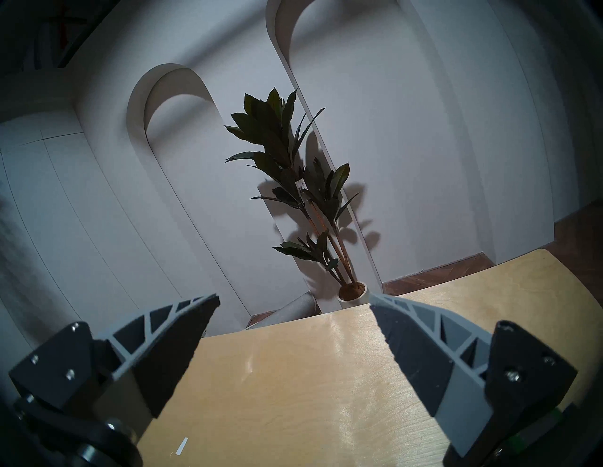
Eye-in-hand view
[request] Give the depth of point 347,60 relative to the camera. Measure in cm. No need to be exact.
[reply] 128 centimeters
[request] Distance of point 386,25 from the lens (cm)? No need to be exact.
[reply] 114 centimeters
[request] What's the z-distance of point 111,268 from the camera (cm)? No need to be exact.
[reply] 156 centimeters
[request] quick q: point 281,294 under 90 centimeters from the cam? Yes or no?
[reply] no
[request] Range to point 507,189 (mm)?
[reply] 1171 millimeters
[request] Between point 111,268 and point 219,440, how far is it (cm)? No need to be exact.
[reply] 172 centimeters
